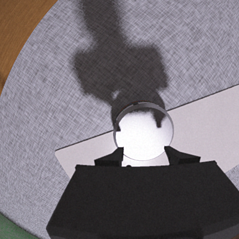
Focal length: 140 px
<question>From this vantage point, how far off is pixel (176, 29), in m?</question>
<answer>0.172</answer>
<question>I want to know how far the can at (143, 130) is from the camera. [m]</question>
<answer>0.178</answer>
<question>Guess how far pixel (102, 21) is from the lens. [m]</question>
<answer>0.171</answer>
